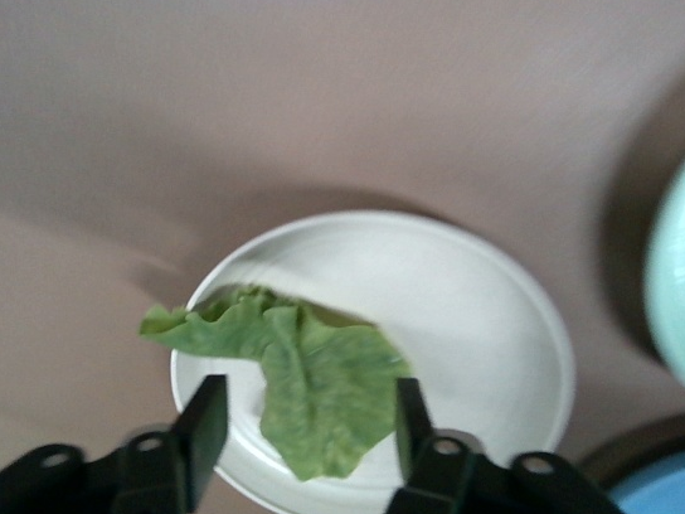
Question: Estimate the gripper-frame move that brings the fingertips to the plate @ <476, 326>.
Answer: 3.0 inches right, 0.3 inches up and 3.0 inches forward.

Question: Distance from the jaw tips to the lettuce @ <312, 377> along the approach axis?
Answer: That'd be 3.2 inches.

